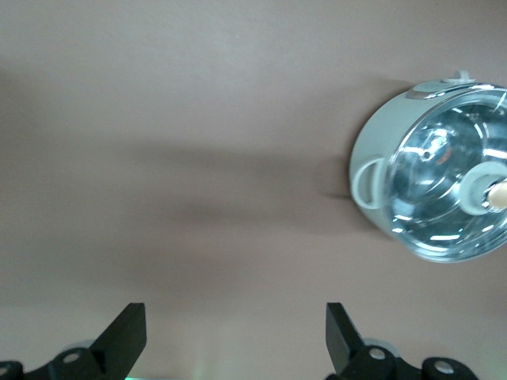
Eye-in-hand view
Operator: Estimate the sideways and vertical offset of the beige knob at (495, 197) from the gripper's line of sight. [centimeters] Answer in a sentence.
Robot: Adjust 28.7 centimeters right and 4.1 centimeters up.
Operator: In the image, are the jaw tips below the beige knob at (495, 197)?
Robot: Yes.
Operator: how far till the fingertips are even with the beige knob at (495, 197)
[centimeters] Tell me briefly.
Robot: 19.2 centimeters forward.
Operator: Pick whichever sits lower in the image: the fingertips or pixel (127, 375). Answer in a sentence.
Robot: Pixel (127, 375) is lower in the image.
